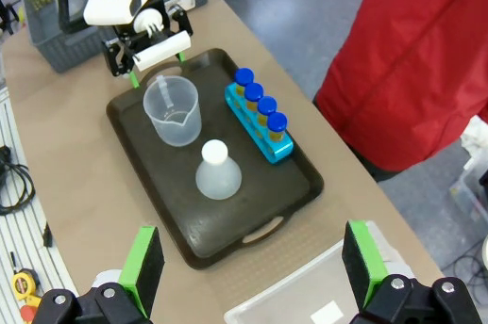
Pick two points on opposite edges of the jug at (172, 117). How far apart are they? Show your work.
Actual size: about 12.9 cm
Edges: (172, 75), (172, 145)
Apparent size = 145 - 75 = 70 px
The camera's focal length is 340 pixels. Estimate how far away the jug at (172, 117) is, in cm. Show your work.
Depth = focal length * actual size / apparent size = 340 * 12.9 / 70 = 62.7 cm
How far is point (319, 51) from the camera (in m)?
1.935
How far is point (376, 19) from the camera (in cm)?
58.9
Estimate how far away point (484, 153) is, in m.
1.540
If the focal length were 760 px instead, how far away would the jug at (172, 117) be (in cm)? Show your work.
Depth = focal length * actual size / apparent size = 760 * 12.9 / 70 = 140.1 cm
